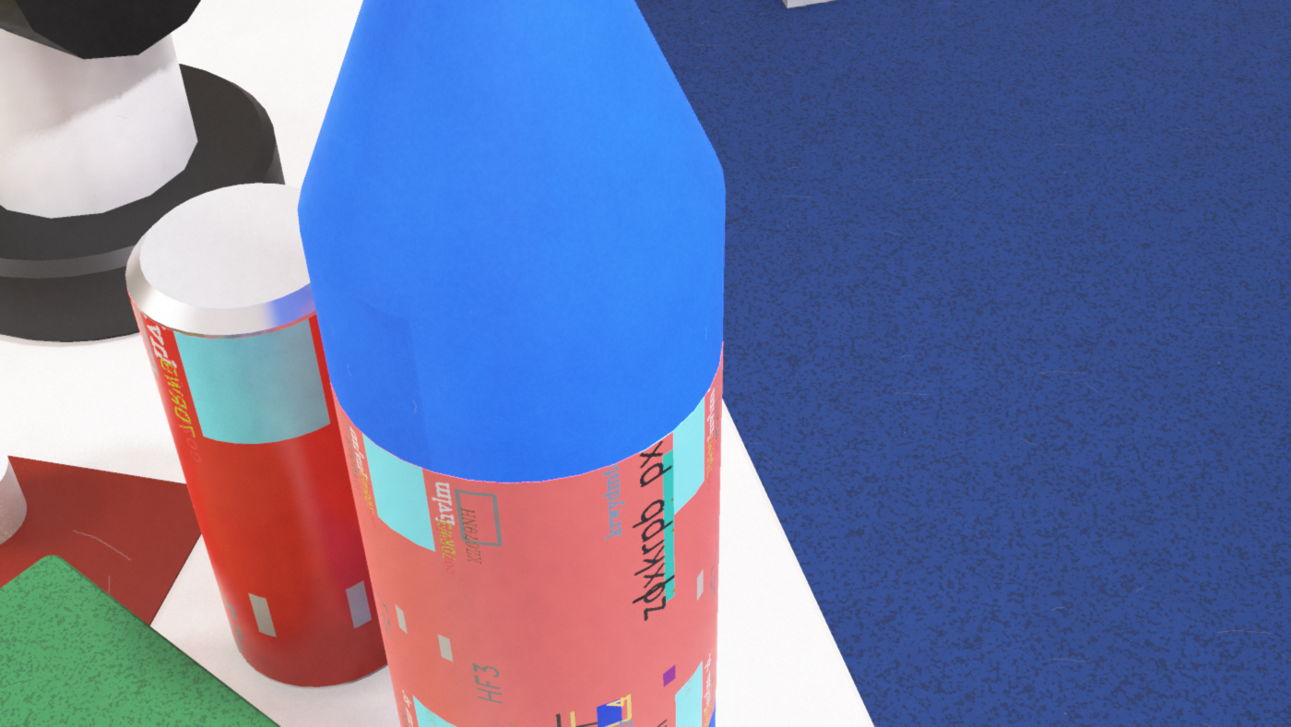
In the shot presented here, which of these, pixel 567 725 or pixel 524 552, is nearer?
pixel 524 552

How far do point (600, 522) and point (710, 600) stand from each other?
0.06 meters

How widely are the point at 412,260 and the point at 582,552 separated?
70 mm

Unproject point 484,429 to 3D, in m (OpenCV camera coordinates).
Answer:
(-0.028, 0.011, 0.278)

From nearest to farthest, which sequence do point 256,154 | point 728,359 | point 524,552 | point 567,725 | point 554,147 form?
point 554,147
point 524,552
point 567,725
point 256,154
point 728,359

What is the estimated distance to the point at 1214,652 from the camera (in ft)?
5.00

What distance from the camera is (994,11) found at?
7.791 feet

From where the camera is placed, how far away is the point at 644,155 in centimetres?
26.4

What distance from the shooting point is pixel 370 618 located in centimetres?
42.2

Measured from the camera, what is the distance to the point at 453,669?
0.33m

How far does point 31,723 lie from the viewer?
38.2 cm

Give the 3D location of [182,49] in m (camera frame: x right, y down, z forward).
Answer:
(-0.193, -0.131, 0.678)

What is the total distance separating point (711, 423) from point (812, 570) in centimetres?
131.7

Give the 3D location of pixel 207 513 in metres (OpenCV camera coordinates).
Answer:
(-0.106, 0.036, 0.395)

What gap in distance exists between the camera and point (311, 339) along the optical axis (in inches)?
14.03

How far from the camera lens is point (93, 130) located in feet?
1.70

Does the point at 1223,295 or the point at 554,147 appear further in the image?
the point at 1223,295

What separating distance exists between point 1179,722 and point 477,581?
1.30 meters

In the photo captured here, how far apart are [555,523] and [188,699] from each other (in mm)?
140

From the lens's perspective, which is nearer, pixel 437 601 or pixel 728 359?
pixel 437 601

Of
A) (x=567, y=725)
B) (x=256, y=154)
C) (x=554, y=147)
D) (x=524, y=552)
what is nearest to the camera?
(x=554, y=147)

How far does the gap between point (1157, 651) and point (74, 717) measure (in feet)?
4.30

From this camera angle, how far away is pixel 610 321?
26.7 cm
